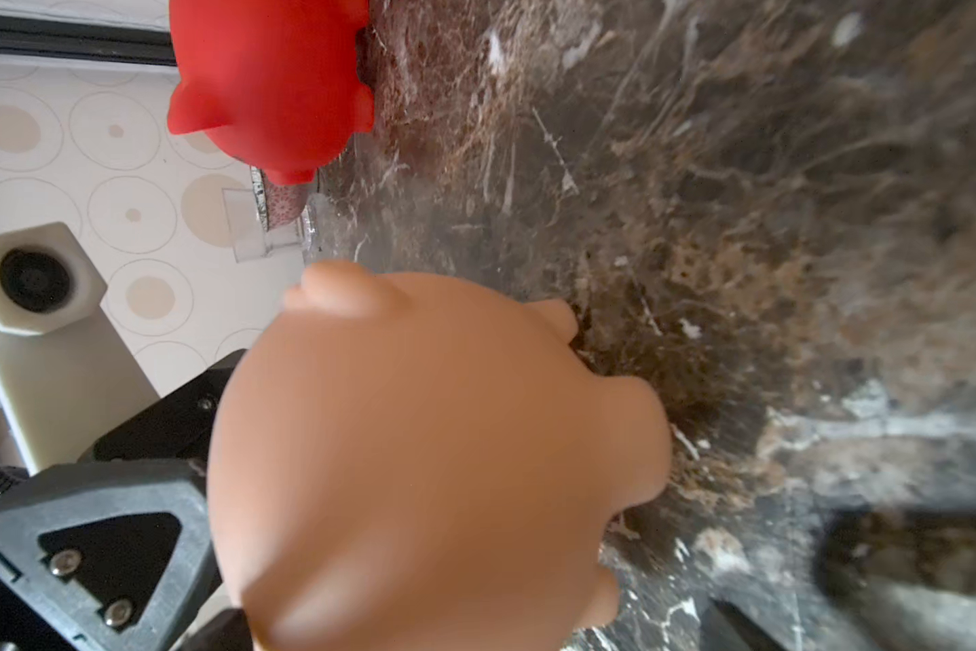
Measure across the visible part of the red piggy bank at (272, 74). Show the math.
Real size ≈ 9.3 cm
Opposite edges: (181, 74), (356, 74)
Apparent size = 356 − 181 = 175 px
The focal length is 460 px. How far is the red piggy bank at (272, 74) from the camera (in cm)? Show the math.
Distance = focal length × real size ÷ apparent size = 460 × 9.3 ÷ 175 = 24.4 cm
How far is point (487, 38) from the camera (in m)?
0.16
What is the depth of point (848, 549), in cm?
8.8
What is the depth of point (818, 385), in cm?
8.8
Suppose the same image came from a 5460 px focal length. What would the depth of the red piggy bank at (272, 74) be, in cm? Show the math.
Distance = focal length × real size ÷ apparent size = 5460 × 9.3 ÷ 175 = 290.2 cm
